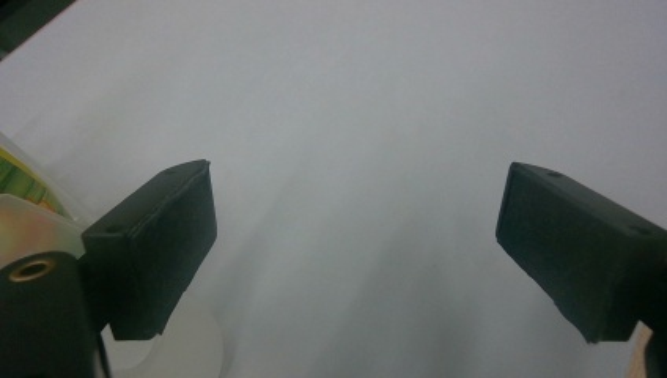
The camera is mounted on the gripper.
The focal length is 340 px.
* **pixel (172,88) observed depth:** 24 centimeters
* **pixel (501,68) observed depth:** 18 centimeters
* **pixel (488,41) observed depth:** 19 centimeters
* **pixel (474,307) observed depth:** 12 centimeters
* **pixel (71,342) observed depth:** 5 centimeters
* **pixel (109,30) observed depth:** 31 centimeters
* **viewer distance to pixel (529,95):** 16 centimeters
